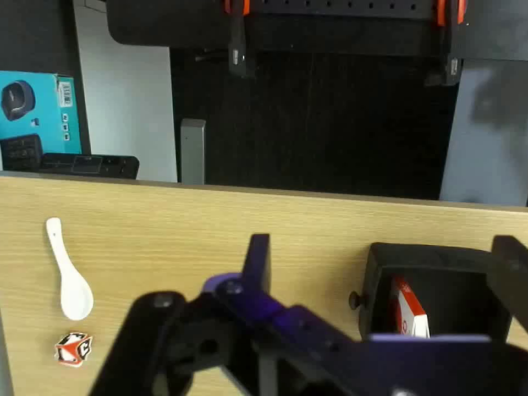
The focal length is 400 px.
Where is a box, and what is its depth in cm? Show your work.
Pixel: (20, 102)
Endpoints: (19, 135), (22, 72)
Size in pixels = sqrt((22 - 19)^2 + (135 - 72)^2) = 63 px
Real size: about 10.2 cm
Depth = focal length * real size / size in pixels = 400 * 10.2 / 63 = 64.8 cm
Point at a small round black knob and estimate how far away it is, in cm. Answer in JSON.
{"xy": [355, 298], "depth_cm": 51.3}
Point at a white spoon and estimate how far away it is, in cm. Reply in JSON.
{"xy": [76, 293], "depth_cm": 54.3}
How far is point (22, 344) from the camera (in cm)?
57.8
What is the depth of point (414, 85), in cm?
124.1
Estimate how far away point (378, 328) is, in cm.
55.1
